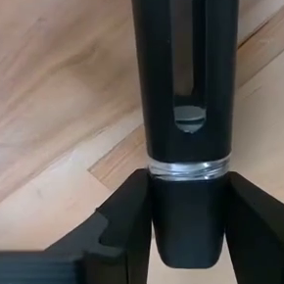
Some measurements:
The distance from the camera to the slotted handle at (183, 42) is 7.3 cm.
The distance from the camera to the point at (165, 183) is 9.0 cm.
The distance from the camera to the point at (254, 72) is 11.0 cm.
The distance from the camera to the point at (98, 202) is 13.8 cm.
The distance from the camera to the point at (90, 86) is 11.4 cm.
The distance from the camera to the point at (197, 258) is 9.8 cm.
